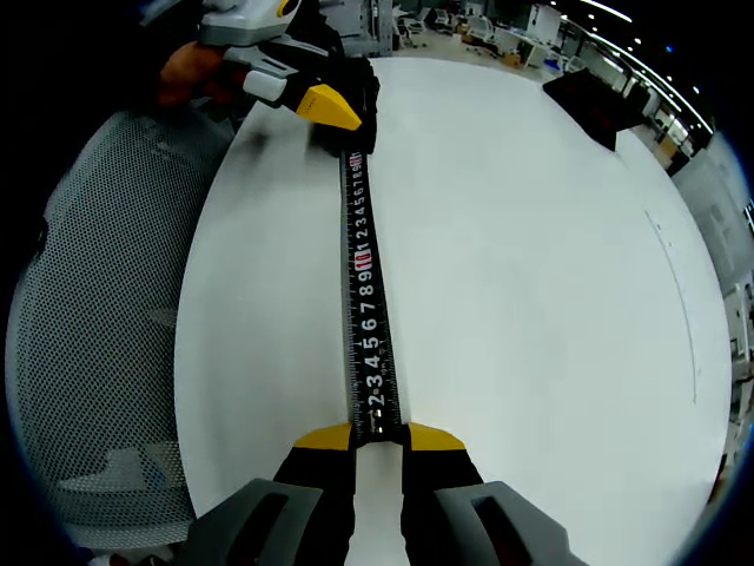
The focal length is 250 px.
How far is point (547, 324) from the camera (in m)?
0.142
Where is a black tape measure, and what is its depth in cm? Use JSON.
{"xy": [375, 407], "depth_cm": 11.1}
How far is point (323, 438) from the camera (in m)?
0.087
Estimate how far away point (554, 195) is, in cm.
17.9
